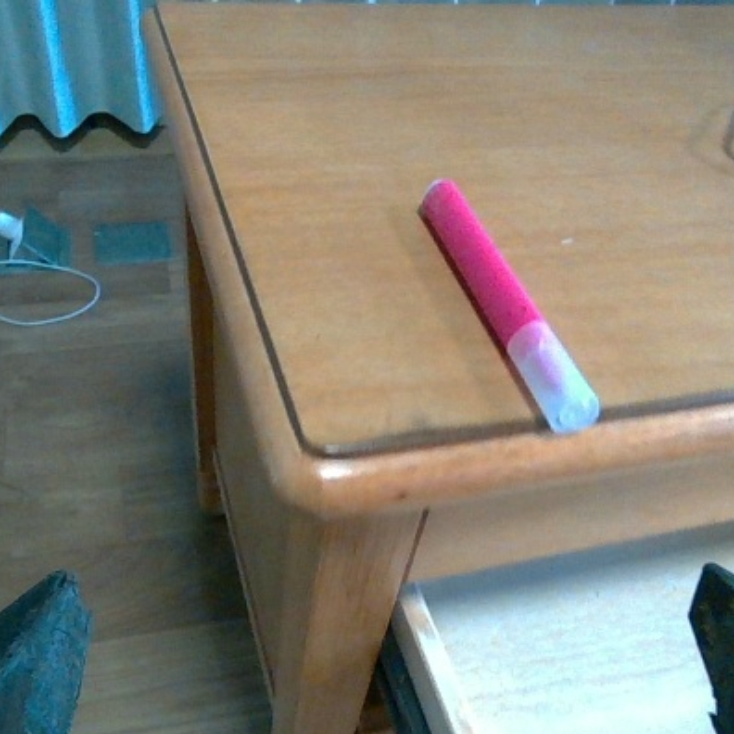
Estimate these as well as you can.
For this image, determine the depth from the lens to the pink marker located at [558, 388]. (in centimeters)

22.6 centimeters

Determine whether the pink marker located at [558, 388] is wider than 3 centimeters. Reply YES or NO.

NO

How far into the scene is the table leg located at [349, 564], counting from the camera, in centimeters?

27.1 centimeters

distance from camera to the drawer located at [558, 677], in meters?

0.392 meters

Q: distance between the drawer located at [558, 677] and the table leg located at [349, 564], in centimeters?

18.6 centimeters

